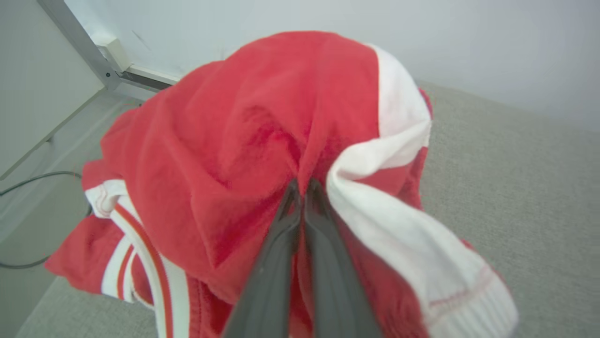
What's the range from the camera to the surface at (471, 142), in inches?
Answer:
The camera is 9 inches from the surface at (471, 142).
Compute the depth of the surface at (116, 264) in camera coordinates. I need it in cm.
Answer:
Its depth is about 13 centimetres.
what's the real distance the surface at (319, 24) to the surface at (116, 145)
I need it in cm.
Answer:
Best guess: 37 centimetres.
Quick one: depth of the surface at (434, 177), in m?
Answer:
Roughly 0.20 metres.
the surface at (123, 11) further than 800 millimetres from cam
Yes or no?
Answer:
No.
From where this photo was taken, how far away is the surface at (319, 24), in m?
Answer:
It's roughly 0.38 metres from the lens.
